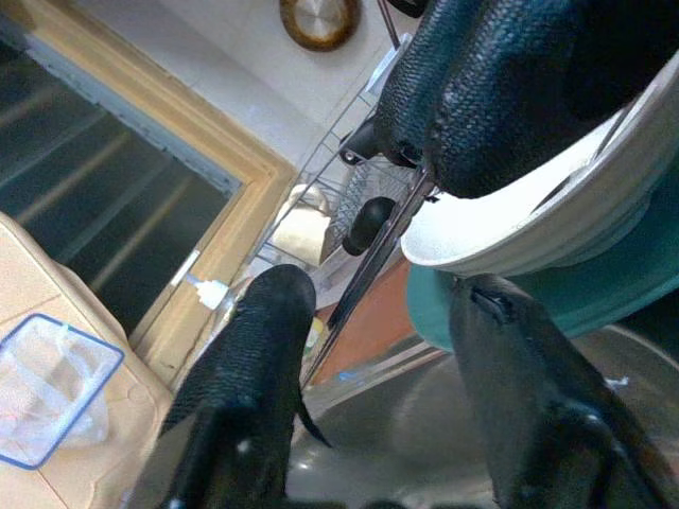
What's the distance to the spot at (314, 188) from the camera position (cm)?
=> 57.2 centimeters
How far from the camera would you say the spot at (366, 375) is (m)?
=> 0.373 meters
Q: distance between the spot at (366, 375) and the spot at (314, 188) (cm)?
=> 28.4 centimeters
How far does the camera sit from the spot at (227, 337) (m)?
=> 0.069 meters
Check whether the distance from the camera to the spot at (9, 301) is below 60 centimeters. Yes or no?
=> yes
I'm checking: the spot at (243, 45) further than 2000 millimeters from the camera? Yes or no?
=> no
